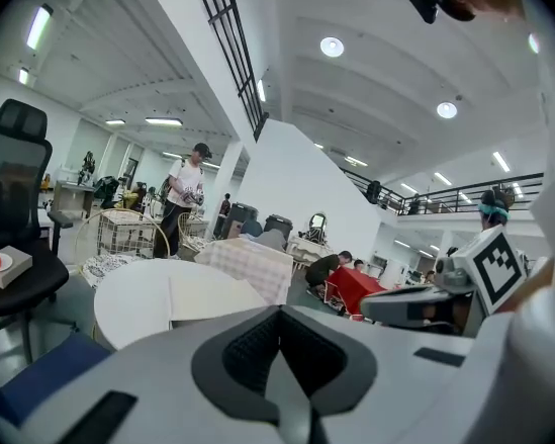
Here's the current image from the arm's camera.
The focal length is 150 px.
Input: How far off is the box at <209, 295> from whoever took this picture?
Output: 34cm
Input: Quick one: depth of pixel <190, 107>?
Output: 248cm
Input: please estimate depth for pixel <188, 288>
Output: 33cm
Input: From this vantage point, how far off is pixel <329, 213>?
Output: 383cm
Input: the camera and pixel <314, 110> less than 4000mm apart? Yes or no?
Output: No
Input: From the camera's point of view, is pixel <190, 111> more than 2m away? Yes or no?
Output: Yes
